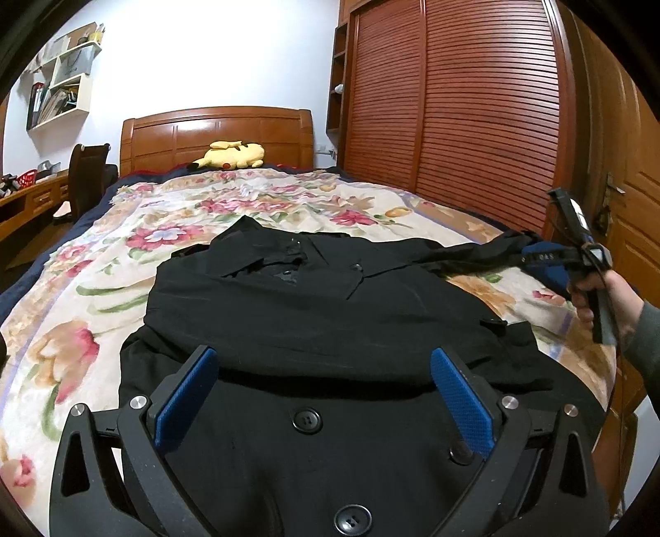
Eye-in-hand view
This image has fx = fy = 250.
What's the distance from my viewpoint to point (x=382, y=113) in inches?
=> 45.6
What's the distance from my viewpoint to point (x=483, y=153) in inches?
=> 28.1
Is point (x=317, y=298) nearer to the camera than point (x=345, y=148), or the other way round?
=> point (x=317, y=298)
